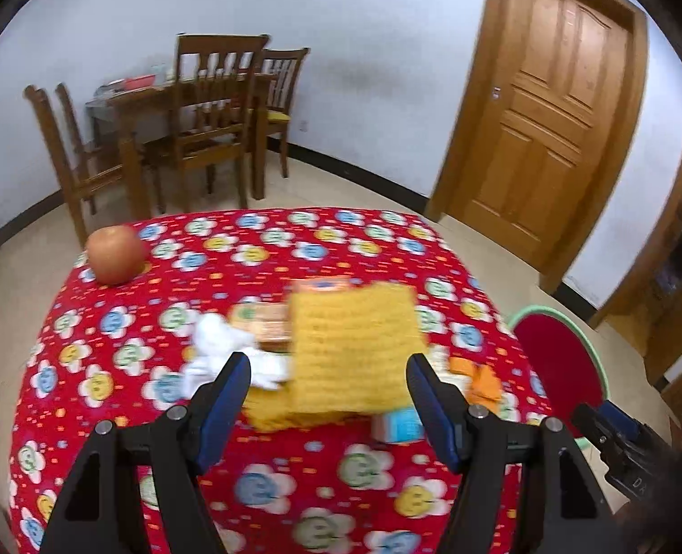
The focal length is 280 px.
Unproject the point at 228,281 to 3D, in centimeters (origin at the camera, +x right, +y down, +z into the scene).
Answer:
(-11.9, 0.4, 27.7)

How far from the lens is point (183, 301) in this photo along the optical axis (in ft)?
0.80

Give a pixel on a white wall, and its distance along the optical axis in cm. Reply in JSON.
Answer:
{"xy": [380, 54], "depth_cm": 130.9}

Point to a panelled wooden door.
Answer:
[547,122]

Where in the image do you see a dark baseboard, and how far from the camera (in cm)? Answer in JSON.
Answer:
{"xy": [358, 171], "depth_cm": 186.1}

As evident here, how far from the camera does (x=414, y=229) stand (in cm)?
42.3

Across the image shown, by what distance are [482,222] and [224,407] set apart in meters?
1.92

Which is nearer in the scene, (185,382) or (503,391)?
(185,382)

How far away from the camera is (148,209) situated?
98.5cm

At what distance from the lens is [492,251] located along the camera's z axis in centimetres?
157.8

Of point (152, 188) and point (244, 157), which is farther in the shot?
point (152, 188)

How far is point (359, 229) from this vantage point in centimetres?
39.3

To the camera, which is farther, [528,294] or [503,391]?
[528,294]

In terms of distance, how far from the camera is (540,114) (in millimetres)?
1092

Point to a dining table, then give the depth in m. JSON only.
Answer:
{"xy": [128, 99], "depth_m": 0.602}

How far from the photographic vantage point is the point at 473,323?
0.29 meters

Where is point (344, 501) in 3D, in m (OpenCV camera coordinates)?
(0.004, 0.149, 0.140)

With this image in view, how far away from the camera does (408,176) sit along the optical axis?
167.3cm

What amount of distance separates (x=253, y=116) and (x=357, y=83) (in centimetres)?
78.8

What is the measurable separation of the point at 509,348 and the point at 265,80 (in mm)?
1427

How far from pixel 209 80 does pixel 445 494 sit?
1241 mm
